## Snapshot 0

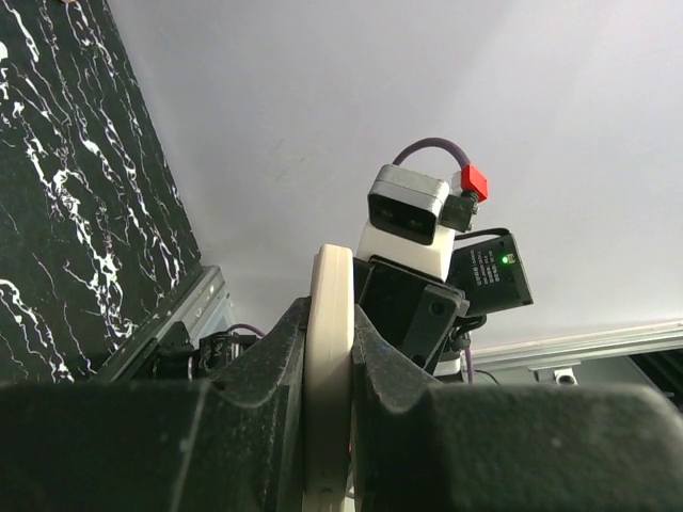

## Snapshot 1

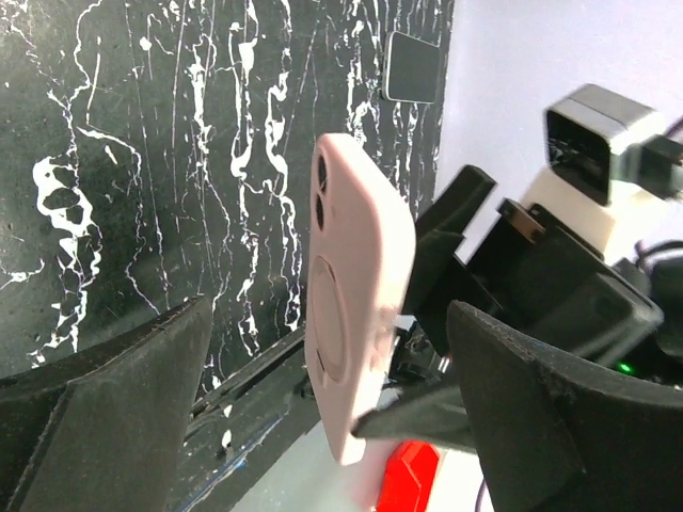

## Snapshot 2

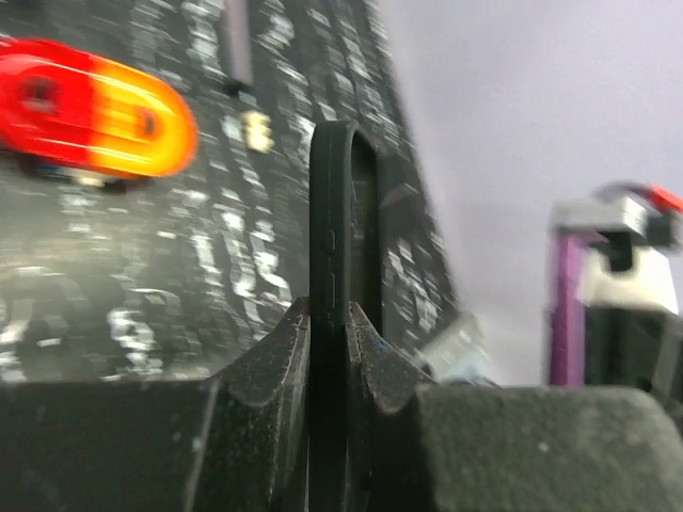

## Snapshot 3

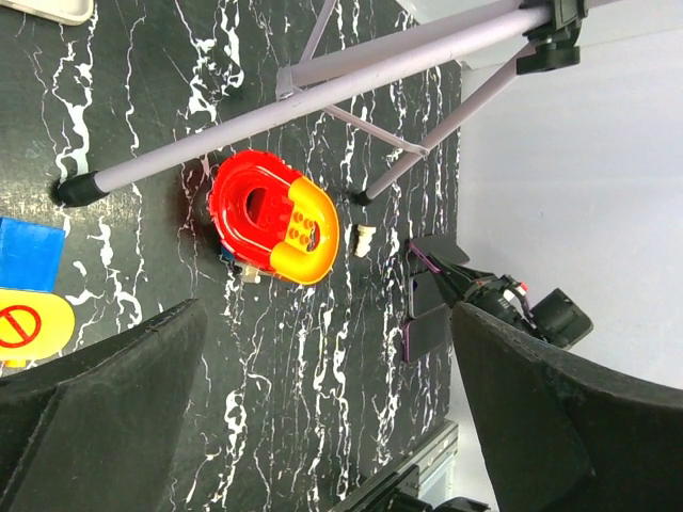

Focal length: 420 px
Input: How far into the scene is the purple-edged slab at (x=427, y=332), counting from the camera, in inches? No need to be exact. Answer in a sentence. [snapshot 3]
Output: I'd say 29 inches.
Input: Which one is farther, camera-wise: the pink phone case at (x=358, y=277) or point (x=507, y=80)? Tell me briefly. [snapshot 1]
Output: Probably point (x=507, y=80).
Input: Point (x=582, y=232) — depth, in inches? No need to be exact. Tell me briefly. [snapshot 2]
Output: 9 inches from the camera.
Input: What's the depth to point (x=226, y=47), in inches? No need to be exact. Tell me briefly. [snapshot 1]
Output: Roughly 11 inches.
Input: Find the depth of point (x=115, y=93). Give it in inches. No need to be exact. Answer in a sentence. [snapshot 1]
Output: I'd say 9 inches.
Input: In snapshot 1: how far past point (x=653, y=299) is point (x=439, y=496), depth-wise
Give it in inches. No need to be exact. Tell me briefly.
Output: About 34 inches further away.
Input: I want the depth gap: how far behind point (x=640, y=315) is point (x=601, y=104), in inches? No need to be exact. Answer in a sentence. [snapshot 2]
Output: It's 14 inches farther away.
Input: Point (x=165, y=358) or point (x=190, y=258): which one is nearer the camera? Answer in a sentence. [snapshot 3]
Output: Point (x=165, y=358) sits closer.
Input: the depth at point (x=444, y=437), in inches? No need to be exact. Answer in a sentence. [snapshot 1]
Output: It's roughly 8 inches from the lens.
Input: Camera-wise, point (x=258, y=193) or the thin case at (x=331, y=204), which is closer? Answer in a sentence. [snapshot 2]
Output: That would be the thin case at (x=331, y=204).
